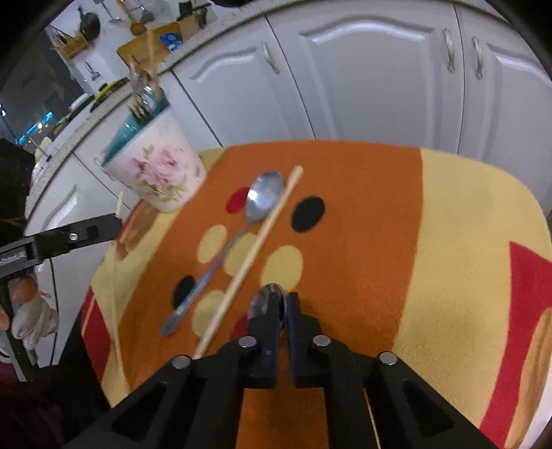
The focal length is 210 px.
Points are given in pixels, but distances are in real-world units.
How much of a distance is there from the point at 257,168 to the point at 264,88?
47.3 centimetres

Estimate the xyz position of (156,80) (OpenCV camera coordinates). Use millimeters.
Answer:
(-143, -195, 163)

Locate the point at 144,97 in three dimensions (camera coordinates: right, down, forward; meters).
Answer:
(-0.187, -0.207, 0.201)

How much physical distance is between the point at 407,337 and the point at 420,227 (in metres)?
0.08

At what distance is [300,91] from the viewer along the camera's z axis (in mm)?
476

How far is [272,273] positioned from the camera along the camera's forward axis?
153mm

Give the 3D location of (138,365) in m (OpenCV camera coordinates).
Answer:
(-0.136, 0.117, 0.150)

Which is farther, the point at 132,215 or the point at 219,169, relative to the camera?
the point at 132,215

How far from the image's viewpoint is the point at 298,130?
0.62 metres

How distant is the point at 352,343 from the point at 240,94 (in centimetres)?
73.0

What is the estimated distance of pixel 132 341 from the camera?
167 millimetres

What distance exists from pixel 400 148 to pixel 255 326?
20.2 centimetres

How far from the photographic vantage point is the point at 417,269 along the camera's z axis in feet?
0.37

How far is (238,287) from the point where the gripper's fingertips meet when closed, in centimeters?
4.1

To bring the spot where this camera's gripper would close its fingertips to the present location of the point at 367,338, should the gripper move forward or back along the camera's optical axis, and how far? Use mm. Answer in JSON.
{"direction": "back", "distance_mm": 23}

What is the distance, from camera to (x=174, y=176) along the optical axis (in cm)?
22.2

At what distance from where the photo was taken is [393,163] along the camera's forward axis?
16.4 cm

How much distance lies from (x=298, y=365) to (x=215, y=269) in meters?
0.12

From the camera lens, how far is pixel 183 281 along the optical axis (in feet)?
0.60

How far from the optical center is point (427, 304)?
10.1cm

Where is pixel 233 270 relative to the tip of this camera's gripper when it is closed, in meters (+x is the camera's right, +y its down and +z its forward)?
(-0.036, -0.016, 0.038)

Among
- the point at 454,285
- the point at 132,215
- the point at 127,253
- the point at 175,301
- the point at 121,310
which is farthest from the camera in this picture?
the point at 132,215

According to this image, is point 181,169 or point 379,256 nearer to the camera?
point 379,256

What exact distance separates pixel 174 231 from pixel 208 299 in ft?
0.38

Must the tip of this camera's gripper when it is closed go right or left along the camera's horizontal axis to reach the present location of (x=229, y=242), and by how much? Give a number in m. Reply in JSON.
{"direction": "left", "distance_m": 0.044}

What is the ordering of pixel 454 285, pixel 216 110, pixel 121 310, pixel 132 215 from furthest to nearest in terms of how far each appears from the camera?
pixel 216 110
pixel 132 215
pixel 121 310
pixel 454 285

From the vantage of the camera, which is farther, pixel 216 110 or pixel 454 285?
pixel 216 110
